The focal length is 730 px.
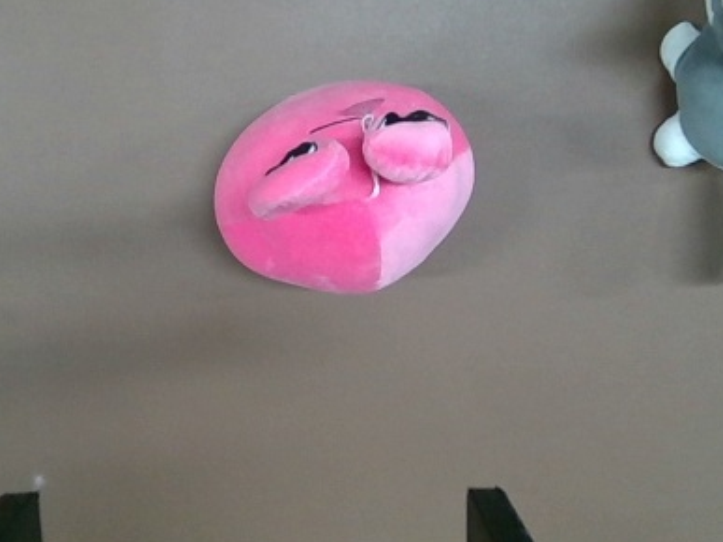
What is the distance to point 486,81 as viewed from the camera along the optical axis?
0.583 metres

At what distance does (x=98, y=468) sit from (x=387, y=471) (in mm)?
263

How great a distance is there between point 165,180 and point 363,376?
0.239 metres

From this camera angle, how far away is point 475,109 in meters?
0.588

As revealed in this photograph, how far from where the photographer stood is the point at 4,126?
570 mm

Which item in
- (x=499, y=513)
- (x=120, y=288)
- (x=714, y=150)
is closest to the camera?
(x=499, y=513)

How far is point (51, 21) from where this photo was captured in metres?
0.552

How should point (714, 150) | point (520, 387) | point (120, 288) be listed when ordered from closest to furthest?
point (714, 150)
point (120, 288)
point (520, 387)

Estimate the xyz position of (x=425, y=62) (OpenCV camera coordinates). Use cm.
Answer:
(5.0, -16.7, 57.7)

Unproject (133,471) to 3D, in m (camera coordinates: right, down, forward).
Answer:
(-0.208, 0.183, 0.650)

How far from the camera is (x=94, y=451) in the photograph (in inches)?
25.31

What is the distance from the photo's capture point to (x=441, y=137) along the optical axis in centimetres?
40.8

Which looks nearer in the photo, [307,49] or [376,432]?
[307,49]

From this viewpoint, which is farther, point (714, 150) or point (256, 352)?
point (256, 352)

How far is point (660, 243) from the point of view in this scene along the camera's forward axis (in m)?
0.623

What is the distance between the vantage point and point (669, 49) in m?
0.571

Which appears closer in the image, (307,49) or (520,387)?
(307,49)

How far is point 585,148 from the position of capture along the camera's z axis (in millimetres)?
601

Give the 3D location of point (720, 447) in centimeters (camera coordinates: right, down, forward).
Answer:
(31.6, 15.6, 67.1)

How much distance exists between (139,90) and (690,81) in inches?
16.69

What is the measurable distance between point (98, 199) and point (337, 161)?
10.95 inches

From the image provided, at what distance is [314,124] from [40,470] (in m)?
0.422

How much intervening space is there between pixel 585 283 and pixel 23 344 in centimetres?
48.9
